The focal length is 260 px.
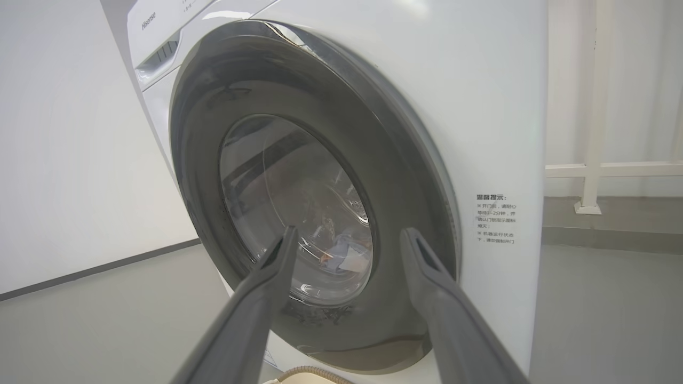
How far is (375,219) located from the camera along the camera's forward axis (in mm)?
248

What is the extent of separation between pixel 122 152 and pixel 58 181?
1.166ft

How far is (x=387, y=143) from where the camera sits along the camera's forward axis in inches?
7.90

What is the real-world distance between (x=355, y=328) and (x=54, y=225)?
1.842 metres

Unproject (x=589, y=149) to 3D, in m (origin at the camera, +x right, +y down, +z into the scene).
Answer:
(0.734, -0.119, 0.725)

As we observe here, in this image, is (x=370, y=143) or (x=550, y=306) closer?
(x=370, y=143)

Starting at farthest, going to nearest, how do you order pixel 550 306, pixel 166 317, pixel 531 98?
pixel 166 317, pixel 550 306, pixel 531 98

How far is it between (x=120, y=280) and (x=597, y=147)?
205.9 centimetres

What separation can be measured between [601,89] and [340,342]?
910mm

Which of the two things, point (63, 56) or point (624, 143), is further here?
point (63, 56)

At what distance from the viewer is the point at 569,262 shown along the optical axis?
0.714 meters

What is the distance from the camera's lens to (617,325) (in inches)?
20.29

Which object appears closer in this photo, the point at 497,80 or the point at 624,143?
the point at 497,80

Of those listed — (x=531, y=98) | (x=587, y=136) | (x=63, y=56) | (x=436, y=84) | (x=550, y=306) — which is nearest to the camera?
(x=531, y=98)

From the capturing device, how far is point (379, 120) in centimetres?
19.7

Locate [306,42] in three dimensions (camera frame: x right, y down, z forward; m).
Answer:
(-0.025, -0.119, 0.210)

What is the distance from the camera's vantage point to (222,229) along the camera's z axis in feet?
1.483

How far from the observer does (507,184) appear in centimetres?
19.1

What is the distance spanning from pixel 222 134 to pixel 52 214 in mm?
1674

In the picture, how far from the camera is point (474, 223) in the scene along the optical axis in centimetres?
21.7

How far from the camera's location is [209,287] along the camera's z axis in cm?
106.7

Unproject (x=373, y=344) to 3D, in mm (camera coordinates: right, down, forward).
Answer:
(43, 184, 307)

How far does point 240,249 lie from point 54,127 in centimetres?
149.3
